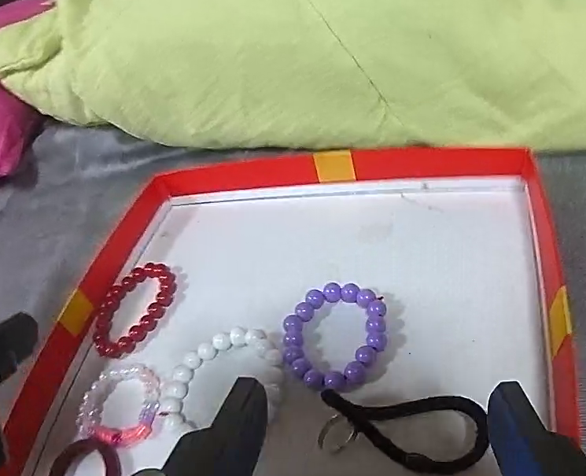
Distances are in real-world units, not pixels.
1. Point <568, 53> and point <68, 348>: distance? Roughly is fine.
From point <568, 53> to point <68, 348> it is 369 mm.
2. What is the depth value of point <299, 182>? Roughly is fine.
The estimated depth of point <299, 182> from the camera is 323 mm.
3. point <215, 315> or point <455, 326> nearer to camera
When point <215, 315> and point <455, 326> are compared by distance to the camera, the closer is point <455, 326>.
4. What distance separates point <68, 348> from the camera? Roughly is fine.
From where the picture was taken, point <68, 348> is about 266 mm away.
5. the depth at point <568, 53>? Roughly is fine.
From the viewpoint of this photo, point <568, 53> is 267 mm away.
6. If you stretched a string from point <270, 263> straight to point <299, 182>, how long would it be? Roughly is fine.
distance from point <270, 263> to point <299, 182> is roughly 67 mm
